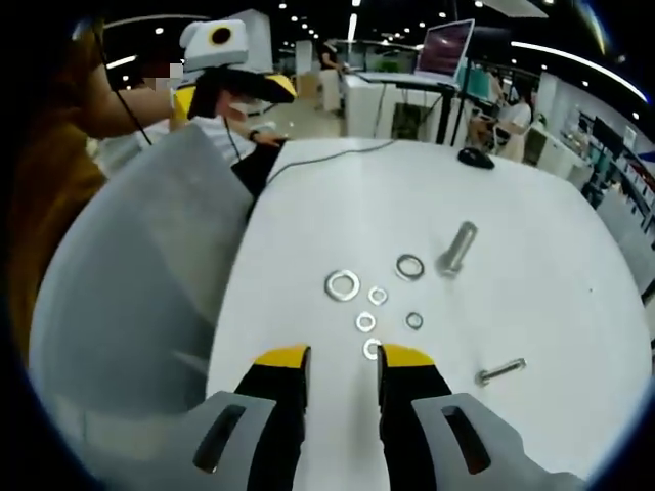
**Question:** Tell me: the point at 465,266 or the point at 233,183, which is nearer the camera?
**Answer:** the point at 465,266

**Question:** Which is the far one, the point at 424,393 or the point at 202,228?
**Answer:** the point at 202,228

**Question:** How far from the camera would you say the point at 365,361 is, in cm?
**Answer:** 16.6 cm

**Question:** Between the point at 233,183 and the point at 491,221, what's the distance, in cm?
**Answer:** 41.1 cm

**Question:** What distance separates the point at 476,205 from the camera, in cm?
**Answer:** 30.8 cm

